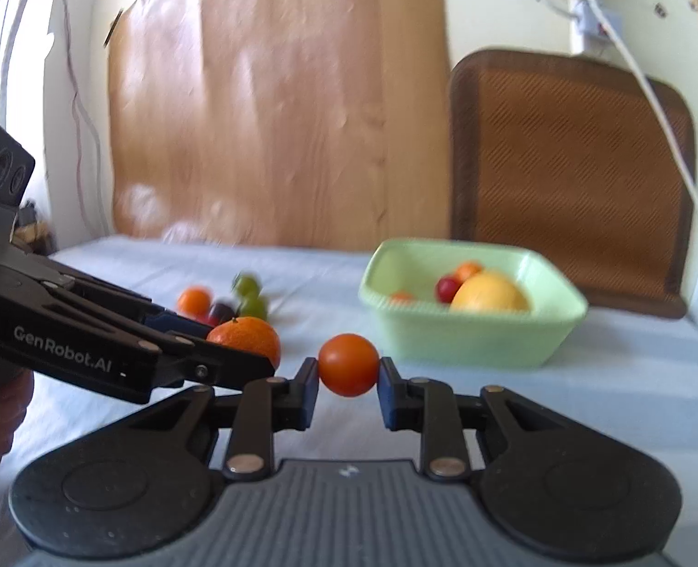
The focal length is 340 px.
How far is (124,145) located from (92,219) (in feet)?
0.80

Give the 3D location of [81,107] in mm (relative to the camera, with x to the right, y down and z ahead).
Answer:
(-685, -455, 587)

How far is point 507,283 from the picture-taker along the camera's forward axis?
225 millimetres

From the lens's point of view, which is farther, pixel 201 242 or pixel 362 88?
pixel 201 242

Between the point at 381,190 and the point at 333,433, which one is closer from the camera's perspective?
the point at 333,433

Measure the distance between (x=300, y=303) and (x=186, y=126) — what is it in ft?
1.50

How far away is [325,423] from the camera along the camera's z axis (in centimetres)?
19.1

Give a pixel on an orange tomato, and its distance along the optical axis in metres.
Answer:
(348,364), 0.135 metres

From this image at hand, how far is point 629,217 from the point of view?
1.106ft

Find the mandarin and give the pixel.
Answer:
[246, 338]

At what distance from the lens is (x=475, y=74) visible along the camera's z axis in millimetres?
341

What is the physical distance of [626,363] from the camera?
0.22m

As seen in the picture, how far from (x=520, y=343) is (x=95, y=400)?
1.014 feet

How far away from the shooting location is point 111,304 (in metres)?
0.15

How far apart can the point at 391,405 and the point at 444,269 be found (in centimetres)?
28.4

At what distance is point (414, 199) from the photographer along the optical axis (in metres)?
0.46

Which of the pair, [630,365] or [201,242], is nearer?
[630,365]

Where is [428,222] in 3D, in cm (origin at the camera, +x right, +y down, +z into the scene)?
(11.1, -8.5, 46.6)

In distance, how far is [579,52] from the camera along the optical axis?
0.28 meters
